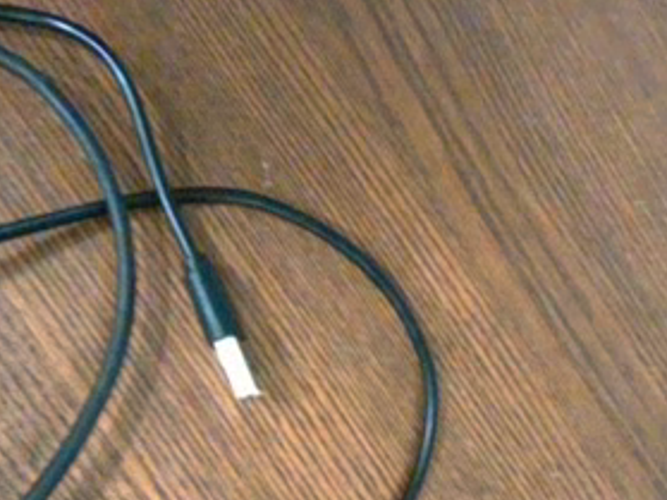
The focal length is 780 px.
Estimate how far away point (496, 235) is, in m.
0.20
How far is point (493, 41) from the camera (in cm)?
21.4
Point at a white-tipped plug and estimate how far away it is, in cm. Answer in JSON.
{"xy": [228, 348], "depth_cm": 17.0}
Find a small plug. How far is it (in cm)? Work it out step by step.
Pixel: (209, 293)
Endpoints: (196, 260), (245, 398)
Size in pixels = √((245 - 196)² + (398 - 260)²) = 146 px
True size ≈ 3.2 cm
Distance = focal length × true size / size in pixels = 780 × 3.2 / 146 = 17.1 cm
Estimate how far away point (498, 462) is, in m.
0.19
